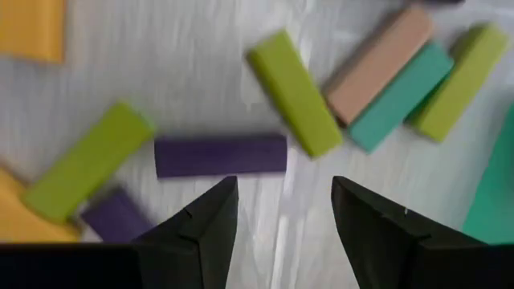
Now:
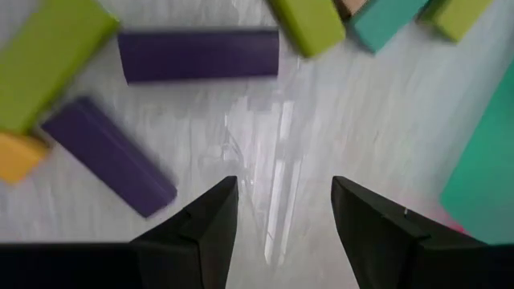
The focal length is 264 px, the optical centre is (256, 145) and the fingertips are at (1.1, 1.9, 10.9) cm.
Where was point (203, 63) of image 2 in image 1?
[223, 164]
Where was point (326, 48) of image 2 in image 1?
[327, 150]
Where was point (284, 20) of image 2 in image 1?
[294, 130]
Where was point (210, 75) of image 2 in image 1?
[229, 171]
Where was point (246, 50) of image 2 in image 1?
[260, 151]
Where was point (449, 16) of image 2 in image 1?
[430, 122]
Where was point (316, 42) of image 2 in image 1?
[317, 145]
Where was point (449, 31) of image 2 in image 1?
[432, 133]
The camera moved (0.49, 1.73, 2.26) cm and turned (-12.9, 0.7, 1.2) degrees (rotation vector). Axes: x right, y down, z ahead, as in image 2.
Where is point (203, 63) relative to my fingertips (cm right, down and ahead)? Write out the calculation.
Match in image 1: (223, 164)
Lens distortion: small
Corrected for the turn = (223, 164) rotated by (12.9, -0.7, -1.2) degrees = (219, 105)
Shift in y = 105 − 63 = 42 px
Pixels from centre = 105 − 145 = -40 px
Depth = (focal length × move down − pixels from centre × move ahead) / shift = (264 × 1.73 − (-40) × 2.26) / 42 = (456.72 − (-90.4)) / 42 = 547.12 / 42 = 13.0 cm
Right of the camera = (x − centre x) × depth / focal length = (203 − 256) × 13.0 / 264 = -2.6 cm
Down from the camera = (y − centre y) × depth / focal length = (63 − 145) × 13.0 / 264 = -4.0 cm
Offset = (right, down, depth) − fingertips = (-2.6, -4.0, 13.0) − (1.1, 1.9, 10.9) = (-3.7, -5.9, 2.1) cm
Between the fingers? no
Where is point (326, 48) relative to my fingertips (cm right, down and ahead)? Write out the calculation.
Match in image 1: (327, 150)
Lens distortion: small
Corrected for the turn = (327, 150) rotated by (12.9, -0.7, -1.2) degrees = (325, 88)
Shift in y = 88 − 48 = 40 px
Pixels from centre = 88 − 145 = -57 px
Depth = (focal length × move down − pixels from centre × move ahead) / shift = (264 × 1.73 − (-57) × 2.26) / 40 = (456.72 − (-128.82)) / 40 = 585.54 / 40 = 14.6 cm
Right of the camera = (x − centre x) × depth / focal length = (326 − 256) × 14.6 / 264 = 3.9 cm
Down from the camera = (y − centre y) × depth / focal length = (48 − 145) × 14.6 / 264 = -5.4 cm
Offset = (right, down, depth) − fingertips = (3.9, -5.4, 14.6) − (1.1, 1.9, 10.9) = (2.8, -7.3, 3.7) cm
Between the fingers? no
